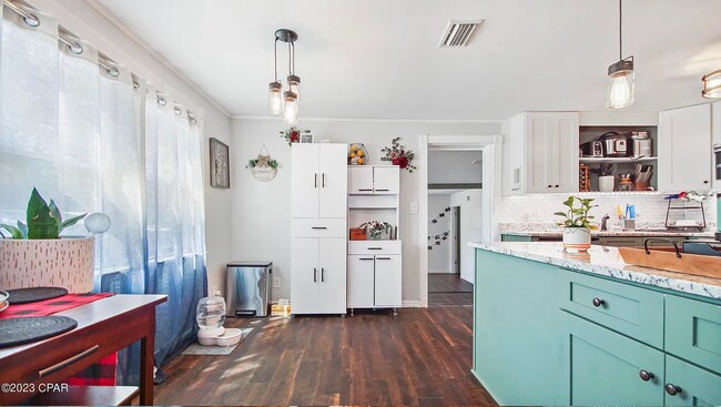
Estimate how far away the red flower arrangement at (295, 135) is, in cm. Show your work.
Endpoints: (280, 136), (311, 133)
Physical size ≈ 39.2 cm
Size in the image = √((311 − 280)² + (136 − 133)²) = 31 px
Focal length ≈ 330 px
Distance = focal length × physical size / size in the image = 330 × 39.2 / 31 = 417.3 cm
